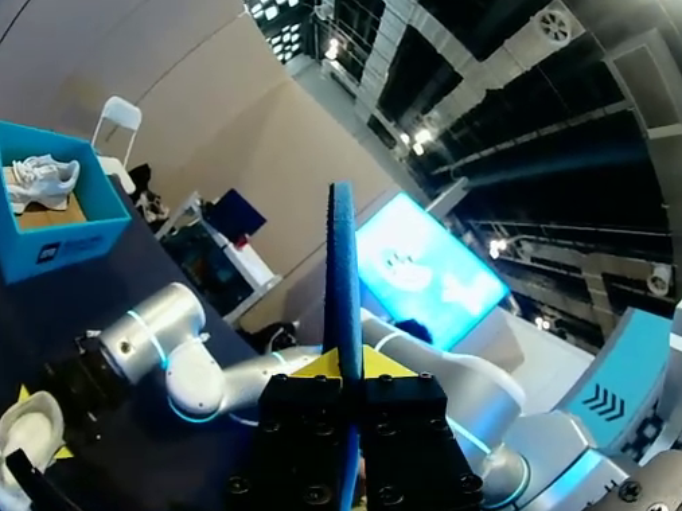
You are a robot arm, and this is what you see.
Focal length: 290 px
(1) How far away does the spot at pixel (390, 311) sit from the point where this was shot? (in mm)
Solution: Around 1727 millimetres
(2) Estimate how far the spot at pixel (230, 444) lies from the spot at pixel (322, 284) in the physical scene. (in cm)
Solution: Around 168.1 centimetres
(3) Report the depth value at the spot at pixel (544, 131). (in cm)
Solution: Around 399.2 centimetres
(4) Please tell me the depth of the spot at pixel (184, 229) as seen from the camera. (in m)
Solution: Around 1.714 metres
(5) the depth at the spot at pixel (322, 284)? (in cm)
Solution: Around 218.8 centimetres
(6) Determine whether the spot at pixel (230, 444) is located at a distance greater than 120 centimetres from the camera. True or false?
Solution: False
